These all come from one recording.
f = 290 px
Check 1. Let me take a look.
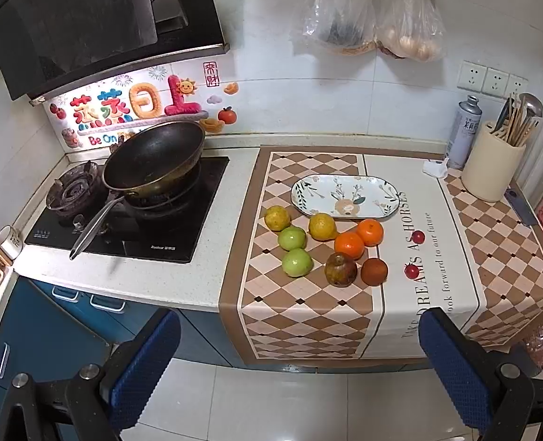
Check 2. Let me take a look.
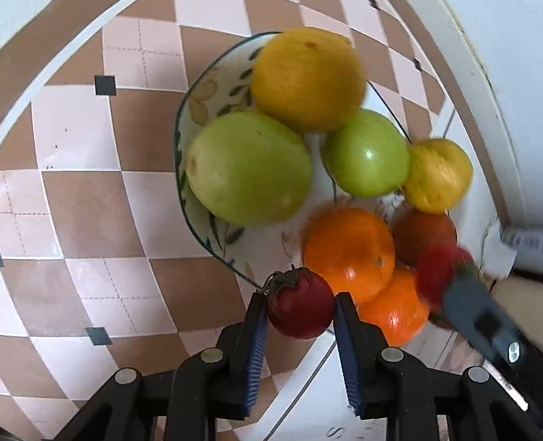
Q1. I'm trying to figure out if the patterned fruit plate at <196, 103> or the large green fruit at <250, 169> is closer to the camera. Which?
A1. large green fruit

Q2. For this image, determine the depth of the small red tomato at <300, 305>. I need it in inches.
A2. 4

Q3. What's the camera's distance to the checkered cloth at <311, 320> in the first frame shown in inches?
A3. 22

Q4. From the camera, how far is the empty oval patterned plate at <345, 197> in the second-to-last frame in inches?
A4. 29

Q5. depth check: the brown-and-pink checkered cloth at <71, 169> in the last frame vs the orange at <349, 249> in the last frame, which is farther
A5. orange

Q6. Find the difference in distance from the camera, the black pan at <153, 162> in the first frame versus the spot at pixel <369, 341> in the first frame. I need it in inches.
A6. 8

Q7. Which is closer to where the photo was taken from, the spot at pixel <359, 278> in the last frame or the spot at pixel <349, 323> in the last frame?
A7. spot at pixel <349, 323> in the last frame

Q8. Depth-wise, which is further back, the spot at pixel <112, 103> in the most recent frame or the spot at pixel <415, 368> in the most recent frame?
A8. spot at pixel <112, 103> in the most recent frame

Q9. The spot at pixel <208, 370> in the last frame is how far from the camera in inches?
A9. 3

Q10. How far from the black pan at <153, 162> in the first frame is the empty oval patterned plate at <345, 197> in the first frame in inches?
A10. 23

